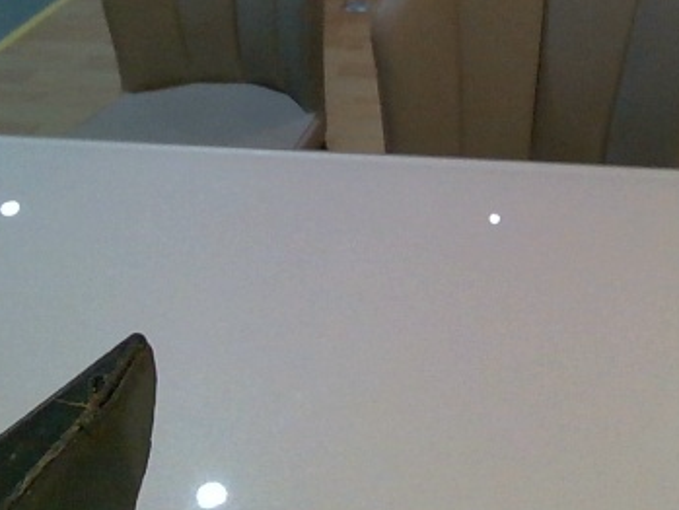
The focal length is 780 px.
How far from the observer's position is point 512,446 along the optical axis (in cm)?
52.1

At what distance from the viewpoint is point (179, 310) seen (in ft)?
2.168

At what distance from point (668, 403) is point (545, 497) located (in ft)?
0.415

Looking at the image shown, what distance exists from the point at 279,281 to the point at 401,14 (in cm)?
45.2

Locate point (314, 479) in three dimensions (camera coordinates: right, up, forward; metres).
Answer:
(-0.015, -0.142, 0.507)

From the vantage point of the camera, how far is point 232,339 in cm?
62.7

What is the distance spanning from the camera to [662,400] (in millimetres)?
545

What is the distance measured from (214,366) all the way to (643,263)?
0.376m

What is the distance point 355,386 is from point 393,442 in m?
0.060

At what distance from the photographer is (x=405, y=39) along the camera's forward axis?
0.976 metres

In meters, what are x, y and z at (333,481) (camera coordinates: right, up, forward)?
(-0.003, -0.143, 0.505)

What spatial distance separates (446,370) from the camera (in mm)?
583

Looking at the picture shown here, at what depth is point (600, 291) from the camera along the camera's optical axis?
0.643m

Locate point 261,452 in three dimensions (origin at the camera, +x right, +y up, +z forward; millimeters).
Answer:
(-50, -130, 530)

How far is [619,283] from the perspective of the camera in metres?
0.651

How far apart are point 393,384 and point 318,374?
0.057m

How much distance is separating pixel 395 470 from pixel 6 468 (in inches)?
17.81

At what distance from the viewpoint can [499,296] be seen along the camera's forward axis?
648mm
